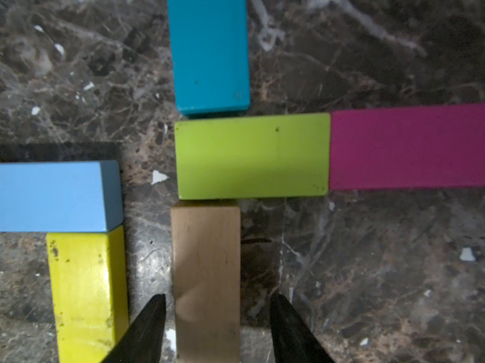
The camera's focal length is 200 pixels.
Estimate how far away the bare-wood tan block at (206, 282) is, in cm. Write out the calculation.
True size ≈ 3.0 cm
Edge pixels: (172, 282), (239, 282)
Size in pixels = 239 - 172 = 67 px
Depth = focal length * true size / size in pixels = 200 * 3.0 / 67 = 9.0 cm
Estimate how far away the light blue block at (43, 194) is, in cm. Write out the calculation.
True size ≈ 2.9 cm
Edge pixels: (43, 162), (45, 231)
Size in pixels = sqrt((45 - 43)^2 + (231 - 162)^2) = 69 px
Depth = focal length * true size / size in pixels = 200 * 2.9 / 69 = 8.4 cm
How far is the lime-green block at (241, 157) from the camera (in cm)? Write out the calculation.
True size ≈ 6.0 cm
Edge pixels: (176, 161), (329, 153)
Size in pixels = sqrt((329 - 176)^2 + (161 - 153)^2) = 153 px
Depth = focal length * true size / size in pixels = 200 * 6.0 / 153 = 7.8 cm
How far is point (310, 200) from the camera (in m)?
0.096
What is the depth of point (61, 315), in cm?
9.5
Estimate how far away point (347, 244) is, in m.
0.098
